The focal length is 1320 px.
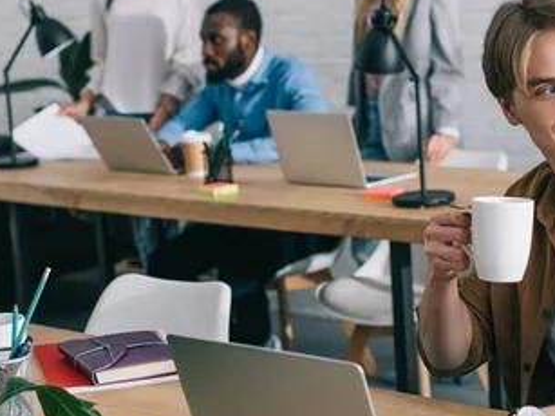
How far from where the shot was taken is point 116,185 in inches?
153

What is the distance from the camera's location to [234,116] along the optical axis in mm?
4344

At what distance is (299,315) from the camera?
5441mm

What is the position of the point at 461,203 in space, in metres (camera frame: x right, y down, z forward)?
(0.46, -0.01, 3.26)

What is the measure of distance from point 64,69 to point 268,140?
5.60 ft

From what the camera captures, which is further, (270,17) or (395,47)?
(270,17)

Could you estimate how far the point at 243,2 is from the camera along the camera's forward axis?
13.8ft

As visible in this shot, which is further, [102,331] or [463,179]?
[463,179]

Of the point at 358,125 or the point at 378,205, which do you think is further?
the point at 358,125

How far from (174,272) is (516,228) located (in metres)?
2.70

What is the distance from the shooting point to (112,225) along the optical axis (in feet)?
18.7

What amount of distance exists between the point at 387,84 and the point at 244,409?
2805mm

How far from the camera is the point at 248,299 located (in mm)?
4238

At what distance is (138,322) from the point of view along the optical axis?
2.67 m

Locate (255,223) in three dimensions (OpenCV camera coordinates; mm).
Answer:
(-56, 40, 3425)

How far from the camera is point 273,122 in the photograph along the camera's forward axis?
11.8 feet

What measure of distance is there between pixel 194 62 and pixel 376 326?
1567mm

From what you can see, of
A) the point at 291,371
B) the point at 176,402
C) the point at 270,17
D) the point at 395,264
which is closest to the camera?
the point at 291,371

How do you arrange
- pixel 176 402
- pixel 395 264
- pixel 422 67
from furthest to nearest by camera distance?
pixel 422 67 → pixel 395 264 → pixel 176 402

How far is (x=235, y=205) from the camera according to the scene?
3472 mm

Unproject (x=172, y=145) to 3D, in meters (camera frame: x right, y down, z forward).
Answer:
(-0.35, -0.21, 4.36)

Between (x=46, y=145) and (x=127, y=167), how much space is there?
522 millimetres

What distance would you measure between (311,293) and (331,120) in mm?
2069
